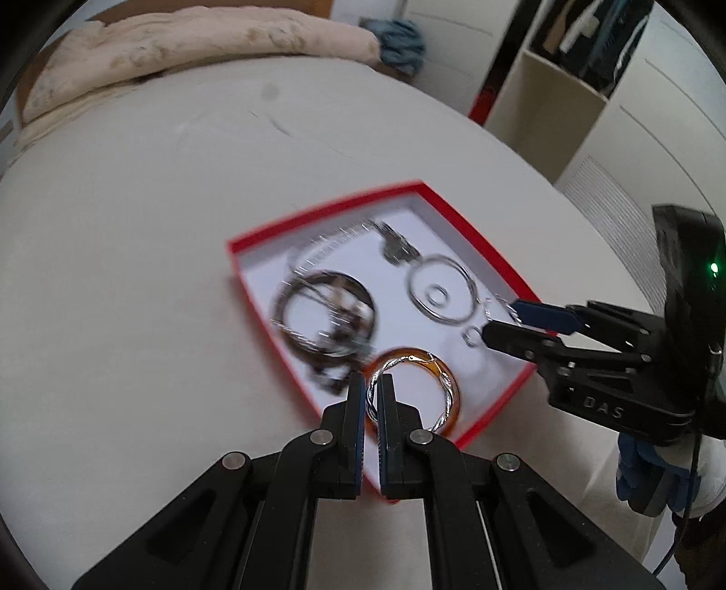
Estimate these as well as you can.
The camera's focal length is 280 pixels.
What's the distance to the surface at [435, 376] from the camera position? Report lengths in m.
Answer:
~0.206 m.
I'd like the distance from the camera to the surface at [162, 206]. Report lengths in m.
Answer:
~0.256 m.
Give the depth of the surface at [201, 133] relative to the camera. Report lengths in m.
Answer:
~0.360 m.
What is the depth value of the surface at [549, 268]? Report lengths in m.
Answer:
~0.332 m.
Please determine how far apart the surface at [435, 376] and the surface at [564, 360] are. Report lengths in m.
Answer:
~0.108 m.
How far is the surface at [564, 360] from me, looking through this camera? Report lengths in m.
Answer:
~0.115 m.
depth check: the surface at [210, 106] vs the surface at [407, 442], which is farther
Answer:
The surface at [210, 106].
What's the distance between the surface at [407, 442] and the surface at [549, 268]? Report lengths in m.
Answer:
~0.370 m.
